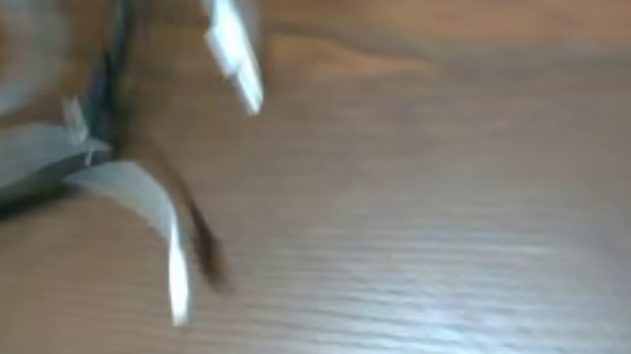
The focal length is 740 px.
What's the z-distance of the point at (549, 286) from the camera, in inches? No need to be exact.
9
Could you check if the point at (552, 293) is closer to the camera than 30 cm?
Yes
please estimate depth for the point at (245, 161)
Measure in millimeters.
265
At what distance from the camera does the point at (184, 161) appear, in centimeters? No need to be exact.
28
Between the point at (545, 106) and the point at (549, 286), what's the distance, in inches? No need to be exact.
2
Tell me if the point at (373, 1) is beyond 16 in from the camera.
No
